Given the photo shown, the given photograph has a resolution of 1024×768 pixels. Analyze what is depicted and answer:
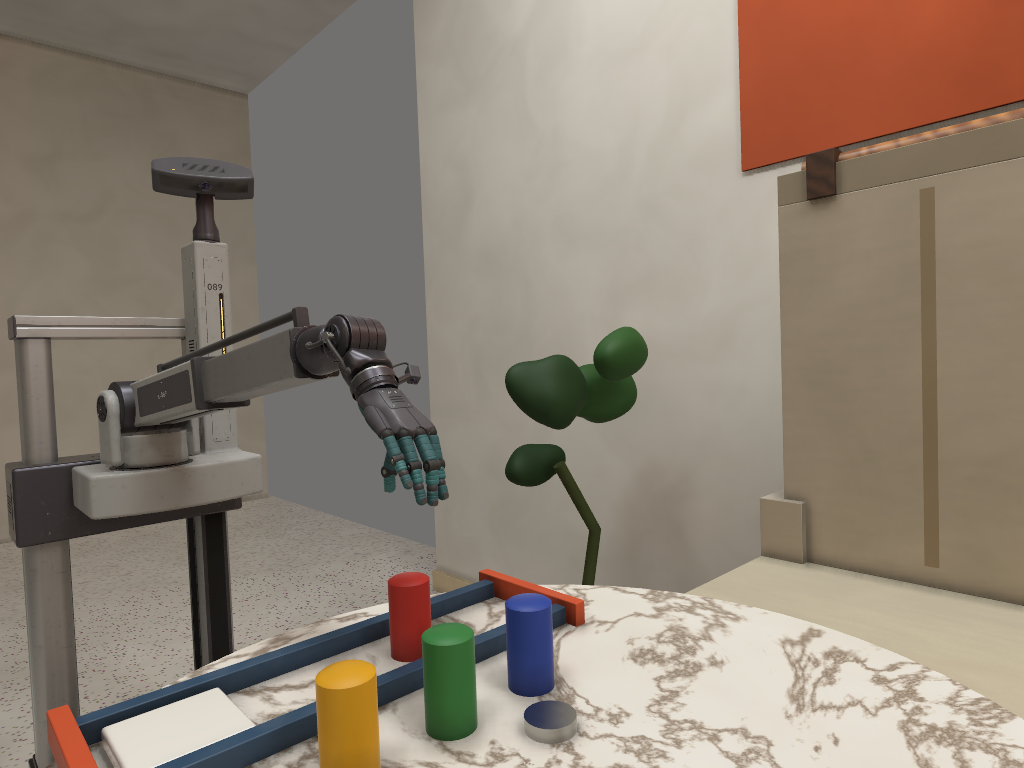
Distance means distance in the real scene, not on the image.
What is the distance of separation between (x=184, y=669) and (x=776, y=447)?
232.6 centimetres

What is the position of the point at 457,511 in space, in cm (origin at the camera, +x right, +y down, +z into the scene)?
(-26.5, 61.9, 314.9)

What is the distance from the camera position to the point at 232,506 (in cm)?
166.7

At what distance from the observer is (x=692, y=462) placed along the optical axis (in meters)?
2.18

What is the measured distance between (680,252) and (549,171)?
715 mm

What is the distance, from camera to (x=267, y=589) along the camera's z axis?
133.21 inches

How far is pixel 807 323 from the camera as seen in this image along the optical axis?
57.51 inches

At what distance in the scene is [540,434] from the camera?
2.70 m

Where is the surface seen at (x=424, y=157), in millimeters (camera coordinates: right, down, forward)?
(-431, -1116, 3194)

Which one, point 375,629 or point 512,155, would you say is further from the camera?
point 512,155

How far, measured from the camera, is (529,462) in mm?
1831

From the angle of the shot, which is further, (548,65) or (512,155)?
(512,155)

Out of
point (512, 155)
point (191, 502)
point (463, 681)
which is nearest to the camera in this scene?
point (463, 681)

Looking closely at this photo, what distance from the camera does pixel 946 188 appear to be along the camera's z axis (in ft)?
4.11

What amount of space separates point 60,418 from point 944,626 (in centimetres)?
544.6

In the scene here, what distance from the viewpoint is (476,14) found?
285.6 cm

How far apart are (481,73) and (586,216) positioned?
0.93 metres

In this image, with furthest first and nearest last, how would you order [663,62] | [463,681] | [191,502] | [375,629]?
[663,62], [191,502], [375,629], [463,681]

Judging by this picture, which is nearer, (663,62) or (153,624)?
(663,62)

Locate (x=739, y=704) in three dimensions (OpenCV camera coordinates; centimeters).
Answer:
(25.2, 35.5, 71.8)

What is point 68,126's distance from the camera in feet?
15.68

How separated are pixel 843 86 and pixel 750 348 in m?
0.76

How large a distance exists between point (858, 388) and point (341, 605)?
2.56 meters
